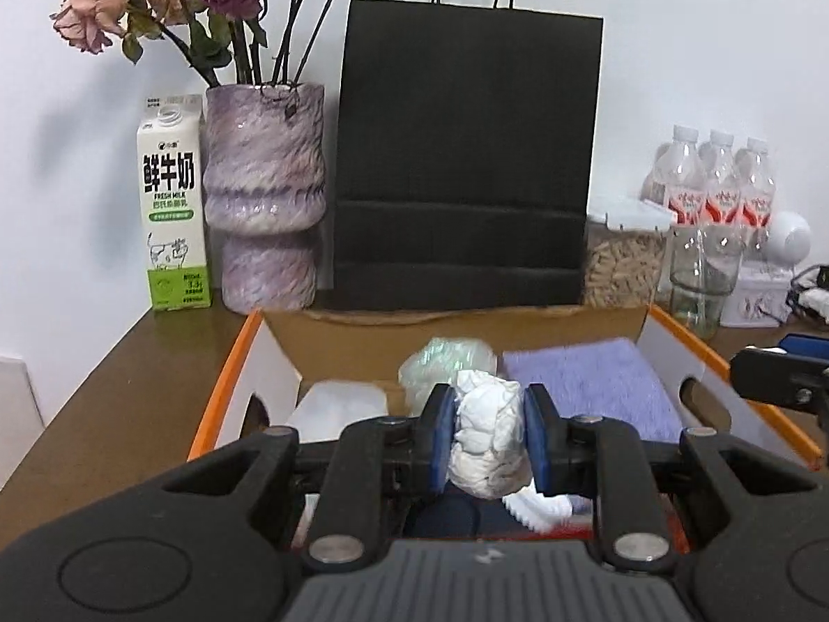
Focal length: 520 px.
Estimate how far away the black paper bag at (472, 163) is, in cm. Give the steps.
True span ≈ 25.3 cm
Edge pixels: (335, 153), (590, 173)
Apparent span = sqrt((590 - 335)^2 + (173 - 153)^2) = 256 px
Distance = focal length * true span / apparent span = 520 * 25.3 / 256 = 51.4 cm
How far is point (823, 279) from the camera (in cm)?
71.5
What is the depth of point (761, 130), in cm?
65.6
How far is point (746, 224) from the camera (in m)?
0.64
